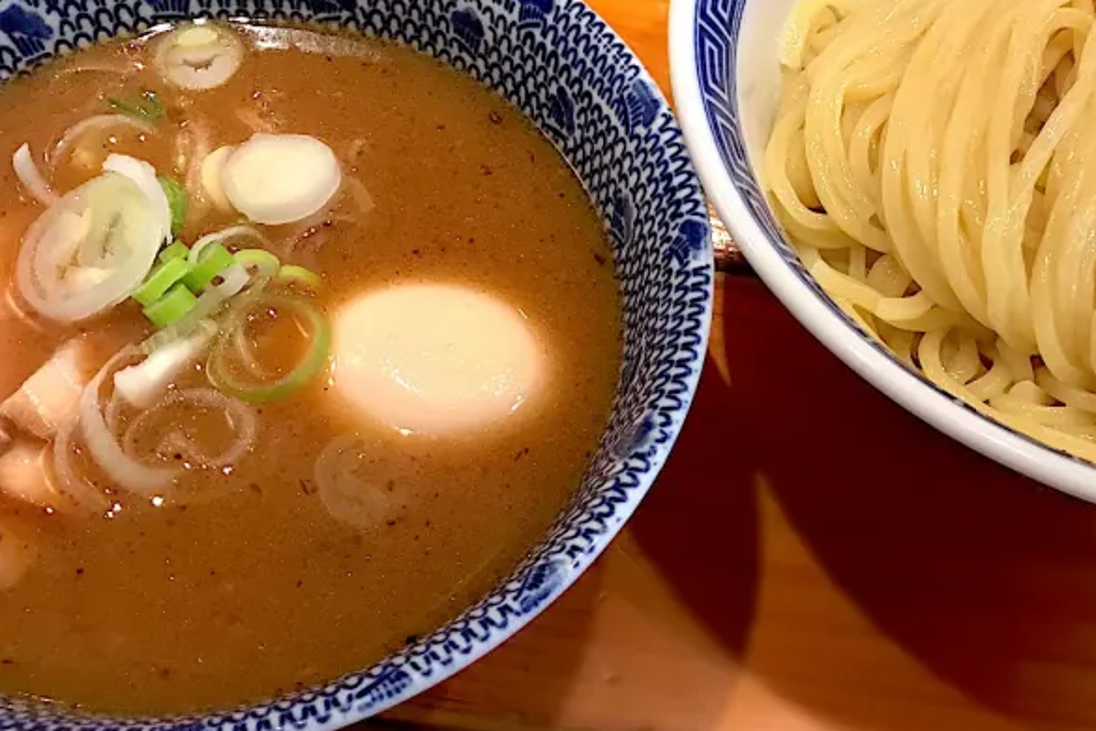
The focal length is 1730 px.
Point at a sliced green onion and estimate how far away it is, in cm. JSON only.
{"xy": [287, 379], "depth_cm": 30.1}
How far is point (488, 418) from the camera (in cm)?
30.1
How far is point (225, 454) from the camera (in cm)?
29.3
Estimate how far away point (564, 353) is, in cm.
30.7
